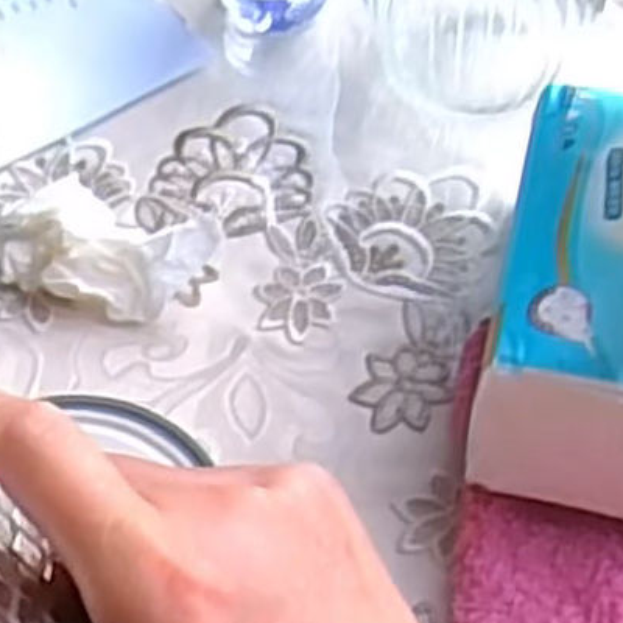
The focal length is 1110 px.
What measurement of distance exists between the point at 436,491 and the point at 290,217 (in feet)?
0.468

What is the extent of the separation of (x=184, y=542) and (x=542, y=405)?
0.149 metres

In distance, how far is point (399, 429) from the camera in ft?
1.400

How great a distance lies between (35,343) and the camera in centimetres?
45.7

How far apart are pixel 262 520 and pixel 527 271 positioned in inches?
6.00

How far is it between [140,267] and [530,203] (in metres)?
0.161

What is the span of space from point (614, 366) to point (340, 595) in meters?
0.129

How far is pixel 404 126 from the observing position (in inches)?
20.43

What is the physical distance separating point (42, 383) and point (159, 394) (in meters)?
0.049

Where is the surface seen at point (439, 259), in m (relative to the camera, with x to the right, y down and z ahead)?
(0.054, -0.022, 0.470)

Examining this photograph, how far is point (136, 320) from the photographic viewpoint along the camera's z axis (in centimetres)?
45.8

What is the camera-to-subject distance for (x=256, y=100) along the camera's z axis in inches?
20.84

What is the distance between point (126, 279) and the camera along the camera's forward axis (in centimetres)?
45.4

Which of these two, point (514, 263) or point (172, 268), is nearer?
point (514, 263)

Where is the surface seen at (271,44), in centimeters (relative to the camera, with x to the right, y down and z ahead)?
(-2.0, -13.5, 55.4)

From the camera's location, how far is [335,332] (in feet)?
1.487

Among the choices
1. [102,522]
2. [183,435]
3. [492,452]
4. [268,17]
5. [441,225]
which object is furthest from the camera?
[268,17]

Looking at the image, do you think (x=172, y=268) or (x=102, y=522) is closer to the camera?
(x=102, y=522)

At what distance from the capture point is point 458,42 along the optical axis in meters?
0.582

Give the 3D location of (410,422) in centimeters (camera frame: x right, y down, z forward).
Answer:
(3.8, 4.2, 42.8)

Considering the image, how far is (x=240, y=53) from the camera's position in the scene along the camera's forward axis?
55.2cm

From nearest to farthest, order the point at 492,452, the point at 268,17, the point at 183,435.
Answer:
1. the point at 492,452
2. the point at 183,435
3. the point at 268,17
